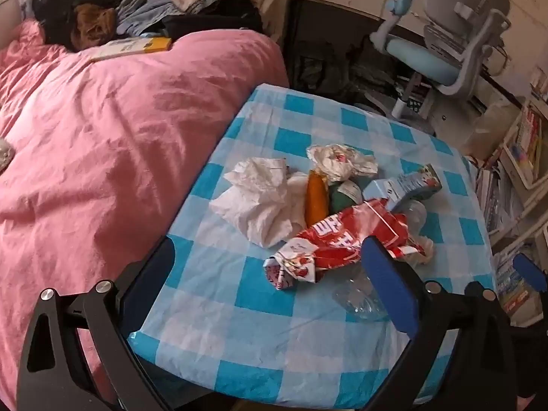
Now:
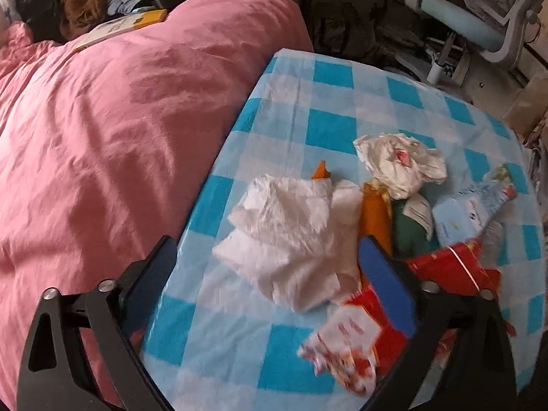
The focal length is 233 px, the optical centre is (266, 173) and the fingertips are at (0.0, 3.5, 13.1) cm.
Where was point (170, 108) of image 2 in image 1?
[182, 116]
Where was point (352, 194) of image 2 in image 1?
[303, 179]
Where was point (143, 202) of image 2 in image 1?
[161, 174]
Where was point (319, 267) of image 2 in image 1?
[278, 213]
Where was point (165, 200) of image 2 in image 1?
[177, 174]
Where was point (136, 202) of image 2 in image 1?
[157, 173]
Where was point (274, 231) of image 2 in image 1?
[250, 182]
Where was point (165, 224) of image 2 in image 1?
[175, 190]
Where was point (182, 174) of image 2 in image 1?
[189, 160]
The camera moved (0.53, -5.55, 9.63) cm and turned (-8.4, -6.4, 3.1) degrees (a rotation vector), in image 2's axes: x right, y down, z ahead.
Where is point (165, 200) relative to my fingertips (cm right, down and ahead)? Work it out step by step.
In image 1: (177, 174)
Lens distortion: small
With the camera's turn undone = (177, 174) rotated by (8.4, 6.4, -3.1) degrees = (204, 144)
Shift in y = 144 - 200 = -56 px
Pixels from centre = 144 - 173 = -29 px
Depth = (focal length * move down - pixels from centre * move ahead) / shift = (233 * (-5.55) - (-29) * 9.63) / (-56) = (-1293.15 - (-279.27)) / (-56) = -1013.88 / (-56) = 18.1 cm
Right of the camera: about -8.4 cm
Down from the camera: about 2.3 cm
Offset = (right, down, depth) - fingertips = (-8.4, 2.3, 18.1) - (0.0, 3.5, 13.1) = (-8.4, -1.2, 5.0) cm
Would closing now pinch that exact spot? no
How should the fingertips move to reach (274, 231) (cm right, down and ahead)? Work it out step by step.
In image 1: (250, 182)
Lens distortion: small
With the camera's turn undone = (250, 182) rotated by (8.4, 6.4, -3.1) degrees = (276, 148)
Shift in y = 148 - 231 = -83 px
Pixels from centre = 148 - 173 = -25 px
Depth = (focal length * move down - pixels from centre * move ahead) / shift = (233 * (-5.55) - (-25) * 9.63) / (-83) = (-1293.15 - (-240.75)) / (-83) = -1052.4 / (-83) = 12.7 cm
Right of the camera = (x - centre x) * depth / focal length = (274 - 266) * 12.7 / 233 = 0.4 cm
Down from the camera = (y - centre y) * depth / focal length = (231 - 173) * 12.7 / 233 = 3.2 cm
Offset = (right, down, depth) - fingertips = (0.4, 3.2, 12.7) - (0.0, 3.5, 13.1) = (0.4, -0.3, -0.4) cm
Would closing now pinch that exact spot? yes
